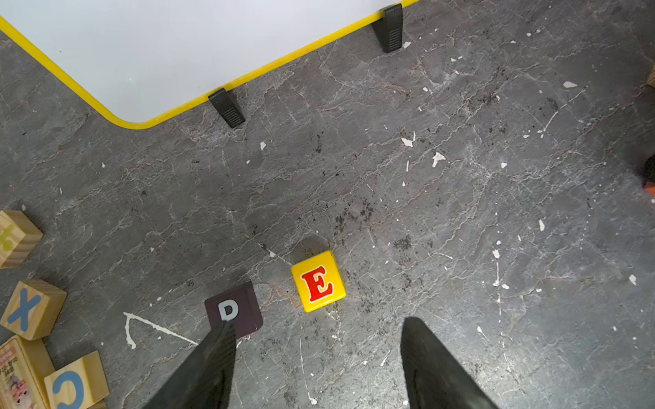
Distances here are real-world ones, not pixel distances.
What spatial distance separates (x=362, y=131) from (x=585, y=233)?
6.49 inches

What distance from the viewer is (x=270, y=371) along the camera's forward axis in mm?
202

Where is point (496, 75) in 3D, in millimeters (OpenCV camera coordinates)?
(128, -93, 212)

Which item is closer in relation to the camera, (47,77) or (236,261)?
(236,261)

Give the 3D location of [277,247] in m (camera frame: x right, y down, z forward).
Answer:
(-0.038, 0.029, 0.209)

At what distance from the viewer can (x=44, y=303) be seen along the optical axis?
199 mm

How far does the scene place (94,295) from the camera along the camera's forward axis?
212 mm

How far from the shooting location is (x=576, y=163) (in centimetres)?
20.4

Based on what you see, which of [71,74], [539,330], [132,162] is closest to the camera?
[71,74]

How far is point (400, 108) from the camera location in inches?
8.39

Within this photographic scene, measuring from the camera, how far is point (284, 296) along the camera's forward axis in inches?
8.10

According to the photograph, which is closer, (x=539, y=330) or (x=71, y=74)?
(x=71, y=74)

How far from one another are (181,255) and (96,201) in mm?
84

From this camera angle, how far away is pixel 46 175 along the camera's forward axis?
222mm

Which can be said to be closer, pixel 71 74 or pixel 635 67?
pixel 71 74

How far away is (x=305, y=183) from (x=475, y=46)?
0.166 metres

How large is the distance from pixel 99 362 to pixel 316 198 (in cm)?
19.1

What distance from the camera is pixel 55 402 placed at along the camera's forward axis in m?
0.193

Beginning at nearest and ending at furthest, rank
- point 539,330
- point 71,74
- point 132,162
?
point 71,74 → point 539,330 → point 132,162

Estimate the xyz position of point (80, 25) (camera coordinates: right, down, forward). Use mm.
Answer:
(-136, -92, 142)

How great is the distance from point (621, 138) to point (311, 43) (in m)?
0.231

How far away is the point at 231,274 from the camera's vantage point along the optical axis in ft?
0.684

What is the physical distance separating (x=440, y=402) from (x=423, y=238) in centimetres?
14.4
